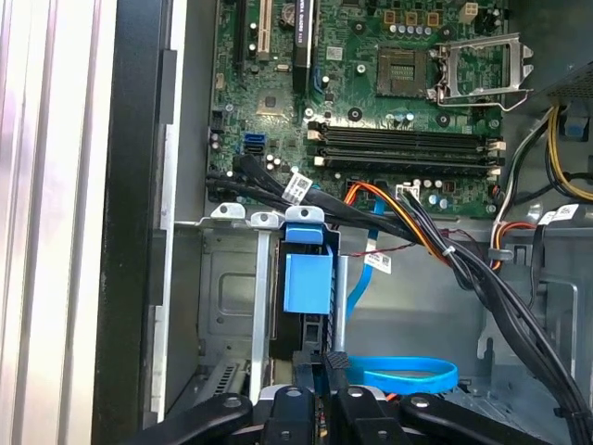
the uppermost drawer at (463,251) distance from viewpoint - uppermost drawer not found
Euclidean pixel (469,316)–pixel (42,286) - 383 millimeters
motherboard pixel - (371,83)
